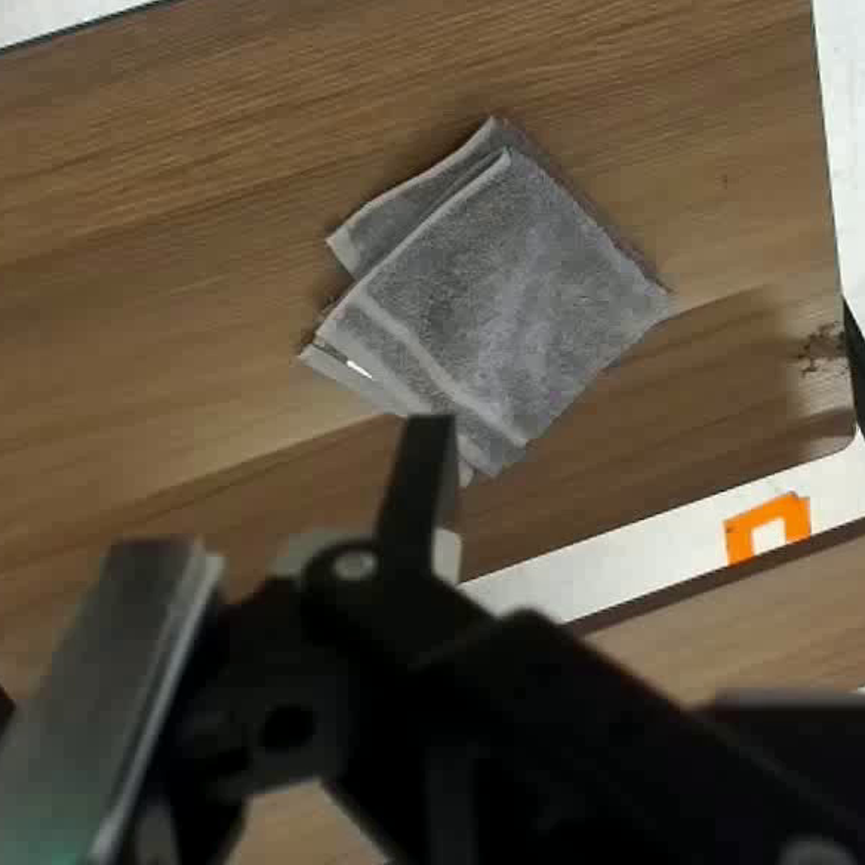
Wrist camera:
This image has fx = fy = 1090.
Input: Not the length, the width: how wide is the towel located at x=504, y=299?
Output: 18.6 cm
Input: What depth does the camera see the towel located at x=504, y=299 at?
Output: 66.9 cm
